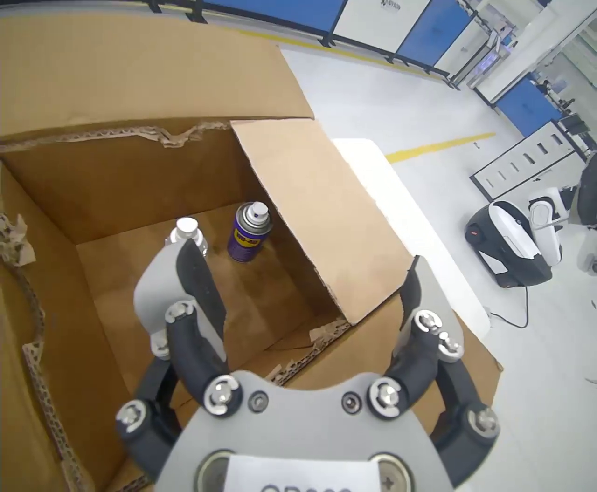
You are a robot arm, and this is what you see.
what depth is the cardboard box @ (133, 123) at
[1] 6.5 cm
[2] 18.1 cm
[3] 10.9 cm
2
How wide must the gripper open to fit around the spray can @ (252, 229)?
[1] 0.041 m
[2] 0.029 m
1
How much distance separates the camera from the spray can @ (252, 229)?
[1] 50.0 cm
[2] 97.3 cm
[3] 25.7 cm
3
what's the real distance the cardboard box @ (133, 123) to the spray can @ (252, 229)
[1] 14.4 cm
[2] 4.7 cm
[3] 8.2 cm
1
